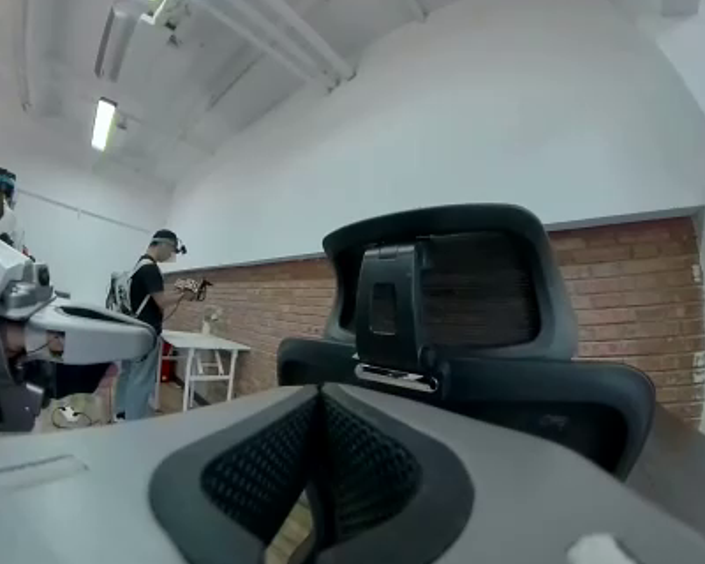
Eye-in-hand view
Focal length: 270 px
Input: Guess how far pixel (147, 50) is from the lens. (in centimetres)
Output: Roughly 115 cm
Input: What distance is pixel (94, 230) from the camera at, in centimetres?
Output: Roughly 293 cm
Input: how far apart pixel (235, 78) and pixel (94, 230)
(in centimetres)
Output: Roughly 329 cm
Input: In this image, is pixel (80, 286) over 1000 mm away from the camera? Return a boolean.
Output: True
